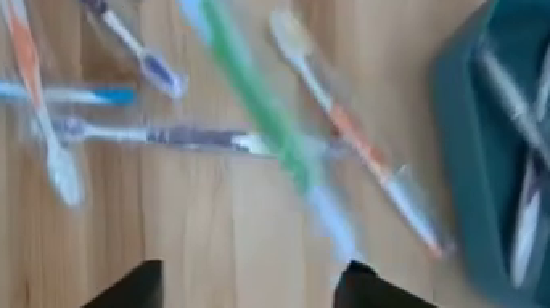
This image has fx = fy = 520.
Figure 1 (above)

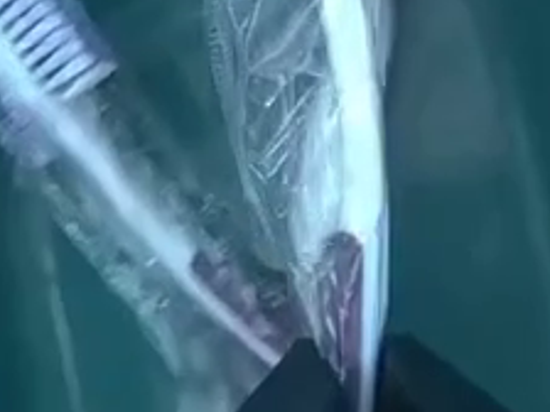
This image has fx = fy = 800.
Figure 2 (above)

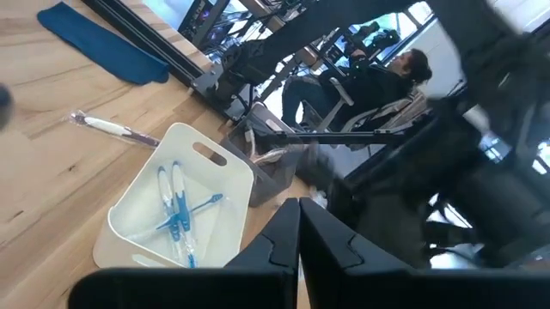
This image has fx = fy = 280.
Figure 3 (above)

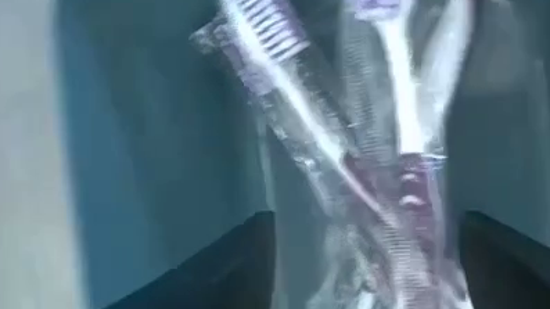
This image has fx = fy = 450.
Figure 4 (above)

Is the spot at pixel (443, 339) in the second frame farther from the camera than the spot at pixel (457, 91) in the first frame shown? nope
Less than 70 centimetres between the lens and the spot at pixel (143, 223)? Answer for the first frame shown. yep
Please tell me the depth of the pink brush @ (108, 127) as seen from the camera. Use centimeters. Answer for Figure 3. 39.9 centimetres
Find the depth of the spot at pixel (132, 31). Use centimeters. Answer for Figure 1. 31.1 centimetres
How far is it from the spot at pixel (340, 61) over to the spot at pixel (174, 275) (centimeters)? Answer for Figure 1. 17.0 centimetres
